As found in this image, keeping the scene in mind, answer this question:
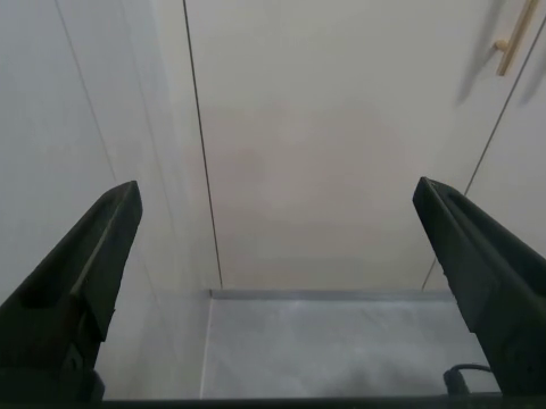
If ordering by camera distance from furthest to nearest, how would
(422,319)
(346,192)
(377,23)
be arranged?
(422,319) → (346,192) → (377,23)

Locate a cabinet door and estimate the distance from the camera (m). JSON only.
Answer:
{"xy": [345, 148], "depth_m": 0.521}

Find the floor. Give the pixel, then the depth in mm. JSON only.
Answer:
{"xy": [322, 341], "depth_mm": 752}

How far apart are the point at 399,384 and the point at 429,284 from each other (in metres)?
0.199

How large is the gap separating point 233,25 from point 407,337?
0.676 meters

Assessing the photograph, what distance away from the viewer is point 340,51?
0.431m

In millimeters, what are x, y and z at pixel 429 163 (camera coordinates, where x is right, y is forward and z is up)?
(224, 541, 60)

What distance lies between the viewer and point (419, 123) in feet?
1.631

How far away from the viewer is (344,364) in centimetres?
72.3

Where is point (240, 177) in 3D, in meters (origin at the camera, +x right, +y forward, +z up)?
(-0.048, 0.548, 0.040)

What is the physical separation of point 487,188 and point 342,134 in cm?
24.9

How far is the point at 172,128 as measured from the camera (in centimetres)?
46.4

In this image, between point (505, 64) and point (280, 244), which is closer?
point (505, 64)

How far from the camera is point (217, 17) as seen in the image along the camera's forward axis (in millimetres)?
399

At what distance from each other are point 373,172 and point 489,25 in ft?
0.721

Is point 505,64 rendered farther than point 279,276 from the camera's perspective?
No

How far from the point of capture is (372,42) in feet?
1.398

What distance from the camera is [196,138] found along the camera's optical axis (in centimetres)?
50.2

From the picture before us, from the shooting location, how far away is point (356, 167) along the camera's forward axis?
54.2 centimetres
